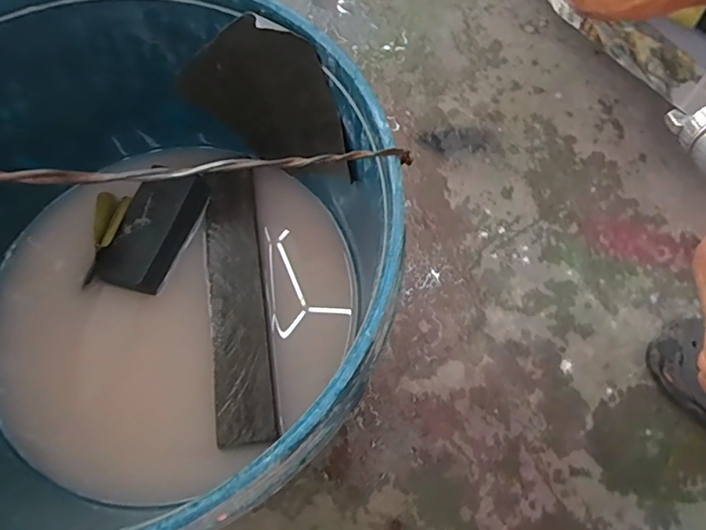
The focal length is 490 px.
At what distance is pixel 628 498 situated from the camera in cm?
49.0

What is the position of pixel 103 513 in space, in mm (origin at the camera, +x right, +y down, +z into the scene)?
(-152, 152, 301)

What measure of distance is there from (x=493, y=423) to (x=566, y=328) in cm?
13.9

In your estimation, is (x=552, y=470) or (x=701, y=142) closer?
(x=701, y=142)

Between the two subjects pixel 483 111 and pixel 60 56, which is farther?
pixel 483 111

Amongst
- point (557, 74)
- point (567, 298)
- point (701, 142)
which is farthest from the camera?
point (557, 74)

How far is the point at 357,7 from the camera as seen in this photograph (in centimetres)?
73.7

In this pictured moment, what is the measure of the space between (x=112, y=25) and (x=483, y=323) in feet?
1.455

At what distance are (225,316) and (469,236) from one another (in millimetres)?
337

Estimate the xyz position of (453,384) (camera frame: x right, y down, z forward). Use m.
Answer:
(0.107, 0.128, 0.527)

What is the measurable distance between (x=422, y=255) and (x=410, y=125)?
18.7 cm

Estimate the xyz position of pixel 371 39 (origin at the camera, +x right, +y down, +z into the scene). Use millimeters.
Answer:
(26, -327, 717)

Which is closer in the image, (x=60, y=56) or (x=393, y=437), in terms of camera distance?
(x=60, y=56)

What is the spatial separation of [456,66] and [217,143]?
42.7 centimetres

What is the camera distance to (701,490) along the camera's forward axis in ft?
1.620

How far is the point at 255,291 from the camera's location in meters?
0.373

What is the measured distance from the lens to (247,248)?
1.270 feet

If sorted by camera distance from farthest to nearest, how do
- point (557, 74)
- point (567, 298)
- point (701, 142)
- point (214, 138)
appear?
point (557, 74)
point (567, 298)
point (214, 138)
point (701, 142)

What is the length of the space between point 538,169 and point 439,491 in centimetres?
40.6

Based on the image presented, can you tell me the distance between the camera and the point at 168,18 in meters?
0.318

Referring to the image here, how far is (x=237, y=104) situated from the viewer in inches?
14.69

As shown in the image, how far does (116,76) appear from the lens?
1.160 feet

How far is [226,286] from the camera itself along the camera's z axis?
1.234ft
